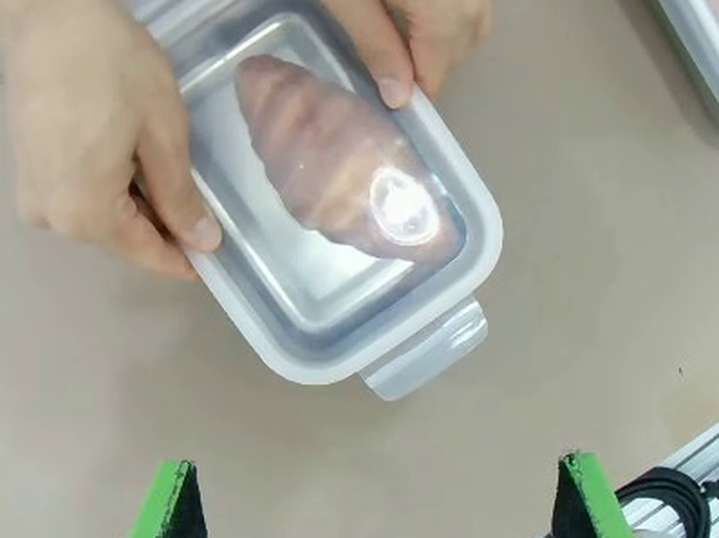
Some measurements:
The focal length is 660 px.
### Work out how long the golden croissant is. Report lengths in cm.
13.3 cm

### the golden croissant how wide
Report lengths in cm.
6.8 cm

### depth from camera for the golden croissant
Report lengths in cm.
31.1 cm

